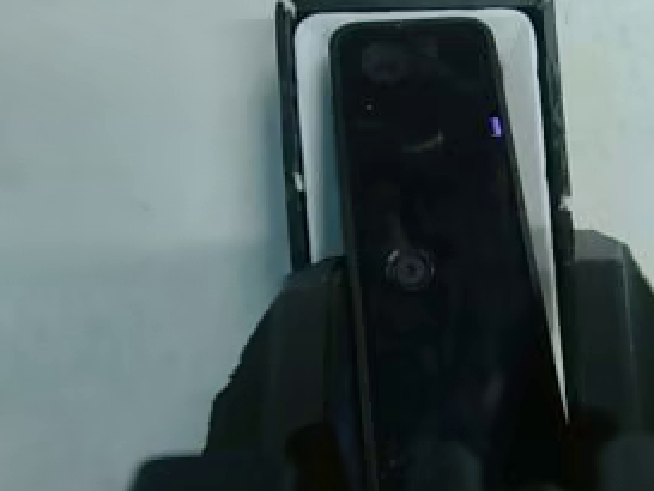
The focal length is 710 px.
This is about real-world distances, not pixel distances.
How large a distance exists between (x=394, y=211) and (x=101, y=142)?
0.066m

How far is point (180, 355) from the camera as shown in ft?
0.478

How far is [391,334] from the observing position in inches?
4.31

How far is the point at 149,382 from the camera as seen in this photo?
14.6cm

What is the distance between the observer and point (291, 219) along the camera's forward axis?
0.455ft

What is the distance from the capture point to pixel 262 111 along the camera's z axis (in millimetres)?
150

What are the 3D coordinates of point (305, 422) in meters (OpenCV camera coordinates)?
(-0.002, 0.020, 0.082)

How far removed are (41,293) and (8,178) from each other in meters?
0.023

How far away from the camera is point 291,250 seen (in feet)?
0.466

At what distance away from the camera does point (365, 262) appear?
0.371ft

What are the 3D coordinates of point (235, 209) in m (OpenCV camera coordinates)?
(-0.018, -0.007, 0.148)

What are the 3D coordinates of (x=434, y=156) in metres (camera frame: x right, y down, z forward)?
(0.018, -0.015, 0.117)

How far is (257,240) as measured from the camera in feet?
0.482

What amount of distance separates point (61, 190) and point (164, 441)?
0.053m

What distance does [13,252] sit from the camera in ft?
0.491

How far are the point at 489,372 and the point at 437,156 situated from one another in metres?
0.036
